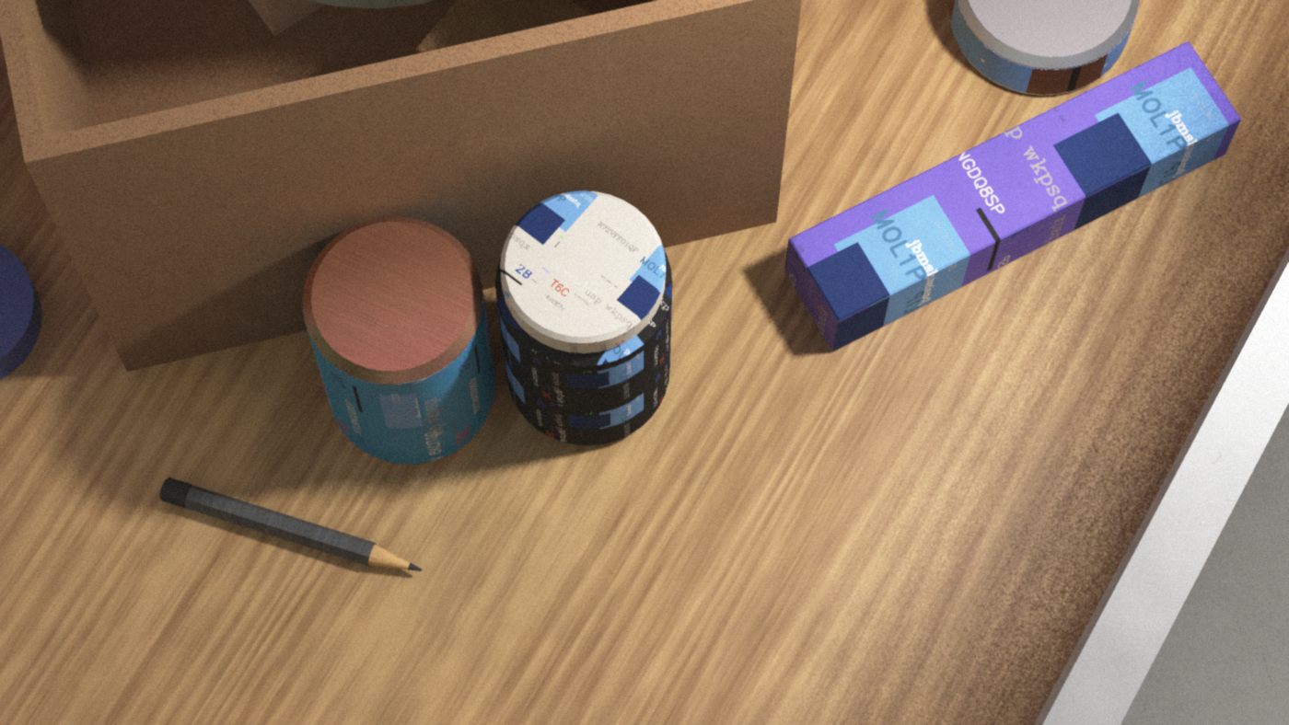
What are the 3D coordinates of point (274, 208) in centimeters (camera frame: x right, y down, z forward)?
(-14.9, -6.2, 112.0)

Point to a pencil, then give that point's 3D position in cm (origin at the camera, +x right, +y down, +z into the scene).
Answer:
[280, 525], at (-15.8, 7.1, 120.1)

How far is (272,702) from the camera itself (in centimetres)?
118.3

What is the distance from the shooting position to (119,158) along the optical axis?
1.05 metres

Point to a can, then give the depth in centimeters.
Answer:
[400,339], 112.5 centimeters

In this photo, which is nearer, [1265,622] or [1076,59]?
[1076,59]

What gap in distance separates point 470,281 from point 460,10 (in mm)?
155

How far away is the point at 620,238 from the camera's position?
112.5 cm

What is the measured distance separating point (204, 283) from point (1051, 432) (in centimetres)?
37.6

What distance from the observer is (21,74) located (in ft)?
3.43

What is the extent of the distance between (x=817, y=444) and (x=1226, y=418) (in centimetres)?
38.3

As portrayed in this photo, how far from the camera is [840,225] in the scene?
122.1 centimetres

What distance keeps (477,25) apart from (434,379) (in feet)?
0.60

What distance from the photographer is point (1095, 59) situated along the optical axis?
1.26 metres

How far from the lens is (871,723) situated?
118.0 cm

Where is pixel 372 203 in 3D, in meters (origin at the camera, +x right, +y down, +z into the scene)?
(-0.112, -0.065, 1.139)

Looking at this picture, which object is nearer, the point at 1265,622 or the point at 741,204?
the point at 741,204

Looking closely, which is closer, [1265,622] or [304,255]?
[304,255]

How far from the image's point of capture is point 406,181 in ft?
3.70
